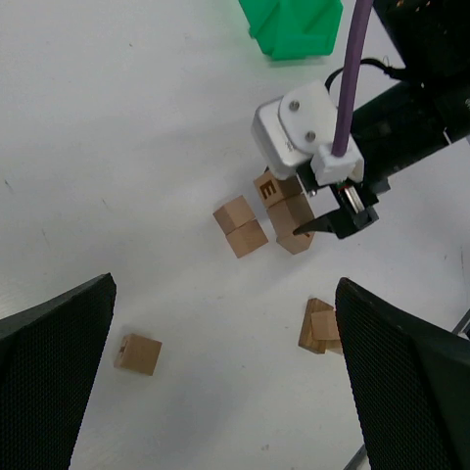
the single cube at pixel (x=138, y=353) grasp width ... 34 mm
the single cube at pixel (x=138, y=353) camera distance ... 334 mm
